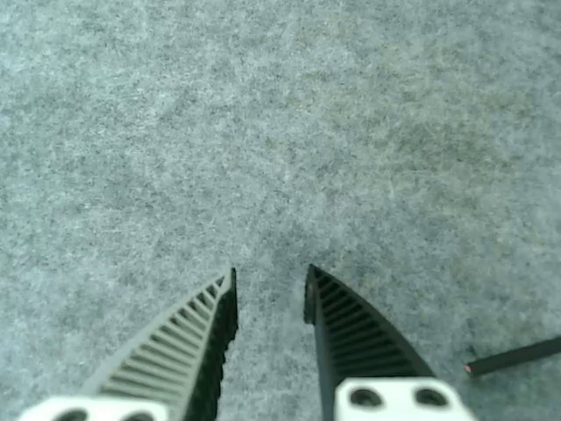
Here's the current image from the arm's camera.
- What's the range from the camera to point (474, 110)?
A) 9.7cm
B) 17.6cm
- B
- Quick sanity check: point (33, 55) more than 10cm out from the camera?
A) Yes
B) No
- A
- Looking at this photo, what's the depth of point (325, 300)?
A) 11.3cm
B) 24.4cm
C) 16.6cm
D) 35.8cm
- A
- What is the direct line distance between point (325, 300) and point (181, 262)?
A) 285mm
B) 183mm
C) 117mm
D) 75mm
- D
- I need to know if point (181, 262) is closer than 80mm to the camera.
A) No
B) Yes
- A
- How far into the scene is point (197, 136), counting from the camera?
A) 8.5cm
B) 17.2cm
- B
